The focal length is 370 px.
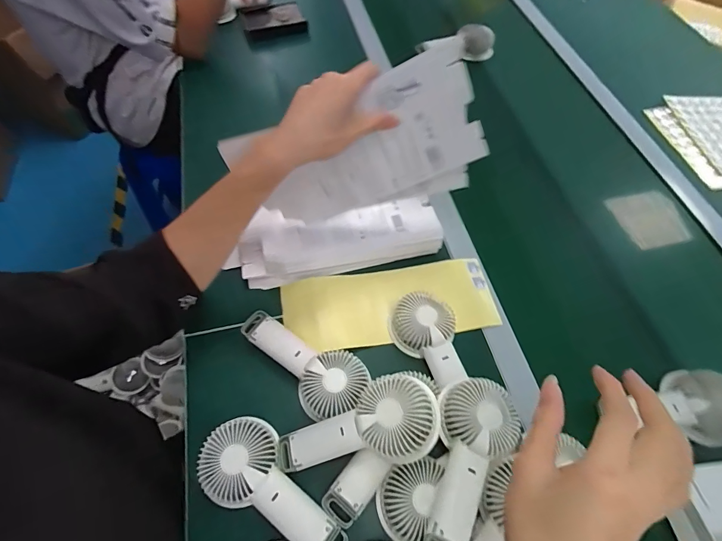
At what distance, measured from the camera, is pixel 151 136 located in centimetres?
97.4

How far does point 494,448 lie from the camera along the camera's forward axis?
37.9cm

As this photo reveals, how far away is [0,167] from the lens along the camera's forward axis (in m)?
1.366

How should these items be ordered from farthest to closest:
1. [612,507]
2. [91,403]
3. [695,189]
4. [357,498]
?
[695,189] > [357,498] > [91,403] > [612,507]

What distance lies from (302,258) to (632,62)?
4.378 feet

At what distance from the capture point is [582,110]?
4.149ft

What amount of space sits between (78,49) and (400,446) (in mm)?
1021

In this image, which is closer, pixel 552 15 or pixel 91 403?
pixel 91 403

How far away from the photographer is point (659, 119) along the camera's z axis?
2.418 ft

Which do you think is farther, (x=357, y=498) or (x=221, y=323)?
(x=221, y=323)

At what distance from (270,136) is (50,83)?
169.5 cm

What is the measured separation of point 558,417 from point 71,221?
1.907 m

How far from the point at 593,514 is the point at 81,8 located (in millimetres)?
1038

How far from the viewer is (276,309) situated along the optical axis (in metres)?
0.526

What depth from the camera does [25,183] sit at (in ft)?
4.730

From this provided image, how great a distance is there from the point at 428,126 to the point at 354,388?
318 mm

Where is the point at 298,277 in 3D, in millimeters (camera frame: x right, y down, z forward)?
(-91, 11, 535)

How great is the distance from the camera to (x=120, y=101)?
88.0 centimetres

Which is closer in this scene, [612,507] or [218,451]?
[612,507]

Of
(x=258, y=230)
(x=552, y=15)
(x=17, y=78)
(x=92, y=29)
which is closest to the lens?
(x=258, y=230)

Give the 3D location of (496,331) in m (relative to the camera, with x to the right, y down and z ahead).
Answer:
(0.190, 0.086, 0.513)

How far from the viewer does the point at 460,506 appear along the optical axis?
14.06 inches

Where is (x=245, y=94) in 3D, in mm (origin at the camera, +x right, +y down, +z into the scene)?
(-287, -435, 907)
